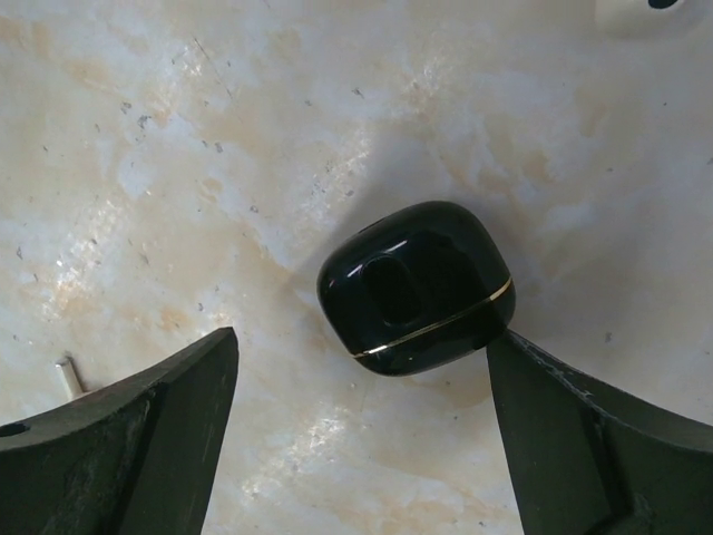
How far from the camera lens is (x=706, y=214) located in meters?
0.119

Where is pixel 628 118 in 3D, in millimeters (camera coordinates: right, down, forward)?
(68, -37, 117)

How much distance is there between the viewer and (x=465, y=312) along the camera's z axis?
12.7 cm

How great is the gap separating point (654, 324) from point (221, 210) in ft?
0.454

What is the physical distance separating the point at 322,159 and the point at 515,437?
94 mm

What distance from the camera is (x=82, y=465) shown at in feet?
0.228

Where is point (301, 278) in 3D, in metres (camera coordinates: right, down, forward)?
(-0.018, 0.004, 0.163)

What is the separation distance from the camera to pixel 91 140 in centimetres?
16.9

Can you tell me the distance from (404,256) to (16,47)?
0.150 m

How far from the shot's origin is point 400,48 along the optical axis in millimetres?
128

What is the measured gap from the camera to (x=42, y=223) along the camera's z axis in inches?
7.48

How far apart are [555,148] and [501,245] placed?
0.030m

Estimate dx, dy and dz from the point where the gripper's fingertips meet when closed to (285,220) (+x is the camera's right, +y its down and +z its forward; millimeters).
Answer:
(-25, -37, 8)

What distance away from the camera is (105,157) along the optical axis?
0.557 ft

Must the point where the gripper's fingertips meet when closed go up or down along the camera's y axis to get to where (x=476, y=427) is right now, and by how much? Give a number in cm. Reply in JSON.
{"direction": "down", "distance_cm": 3.4}

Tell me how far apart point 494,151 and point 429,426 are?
0.320 feet

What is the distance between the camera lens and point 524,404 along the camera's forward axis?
112 millimetres

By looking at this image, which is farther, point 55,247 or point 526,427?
point 55,247

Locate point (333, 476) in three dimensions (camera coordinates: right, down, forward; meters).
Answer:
(-0.009, 0.084, 0.193)

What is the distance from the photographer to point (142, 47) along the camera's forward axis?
0.150 meters

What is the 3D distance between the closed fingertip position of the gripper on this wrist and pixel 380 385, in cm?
2.9

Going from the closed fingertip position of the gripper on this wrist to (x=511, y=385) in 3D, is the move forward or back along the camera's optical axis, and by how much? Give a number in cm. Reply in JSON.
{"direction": "back", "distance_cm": 2.6}

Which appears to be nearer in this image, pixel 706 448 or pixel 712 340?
pixel 706 448

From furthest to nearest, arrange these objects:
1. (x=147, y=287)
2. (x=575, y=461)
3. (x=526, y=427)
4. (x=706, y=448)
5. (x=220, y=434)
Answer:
(x=147, y=287), (x=220, y=434), (x=526, y=427), (x=575, y=461), (x=706, y=448)

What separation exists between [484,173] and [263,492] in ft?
0.539

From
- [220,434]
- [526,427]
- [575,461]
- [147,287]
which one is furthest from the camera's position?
[147,287]

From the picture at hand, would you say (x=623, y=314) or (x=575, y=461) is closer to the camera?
(x=575, y=461)
